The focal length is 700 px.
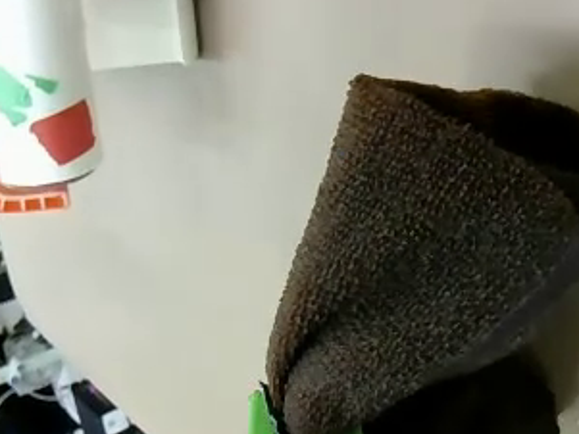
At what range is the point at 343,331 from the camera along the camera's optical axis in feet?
0.406

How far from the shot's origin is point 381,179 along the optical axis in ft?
0.409

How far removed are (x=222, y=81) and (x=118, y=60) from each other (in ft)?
0.173

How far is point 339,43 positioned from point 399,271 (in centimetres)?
16.2

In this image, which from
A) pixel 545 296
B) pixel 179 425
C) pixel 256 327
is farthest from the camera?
pixel 179 425

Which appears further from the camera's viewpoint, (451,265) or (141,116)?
(141,116)

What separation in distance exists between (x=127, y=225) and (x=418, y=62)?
0.283 m

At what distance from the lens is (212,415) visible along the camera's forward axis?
18.04 inches

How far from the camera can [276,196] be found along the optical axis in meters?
0.326

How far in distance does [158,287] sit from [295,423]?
344 millimetres

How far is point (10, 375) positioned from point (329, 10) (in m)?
2.147

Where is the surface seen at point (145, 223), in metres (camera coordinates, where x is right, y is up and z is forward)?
(-0.092, -0.004, 0.445)

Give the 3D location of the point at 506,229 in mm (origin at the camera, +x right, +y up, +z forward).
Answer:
(37, -2, 116)

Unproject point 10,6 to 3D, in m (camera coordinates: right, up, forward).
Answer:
(-0.104, 0.079, 0.241)

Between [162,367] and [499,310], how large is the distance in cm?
41.1

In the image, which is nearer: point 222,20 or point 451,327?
point 451,327

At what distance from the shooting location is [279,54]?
292 mm

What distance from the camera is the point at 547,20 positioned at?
0.194 m

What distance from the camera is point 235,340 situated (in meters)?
0.396

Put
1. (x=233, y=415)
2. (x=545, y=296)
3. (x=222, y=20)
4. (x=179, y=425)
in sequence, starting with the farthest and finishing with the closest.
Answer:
1. (x=179, y=425)
2. (x=233, y=415)
3. (x=222, y=20)
4. (x=545, y=296)

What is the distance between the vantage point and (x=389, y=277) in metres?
0.122

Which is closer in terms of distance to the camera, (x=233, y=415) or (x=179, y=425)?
(x=233, y=415)

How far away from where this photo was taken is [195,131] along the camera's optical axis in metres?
0.364
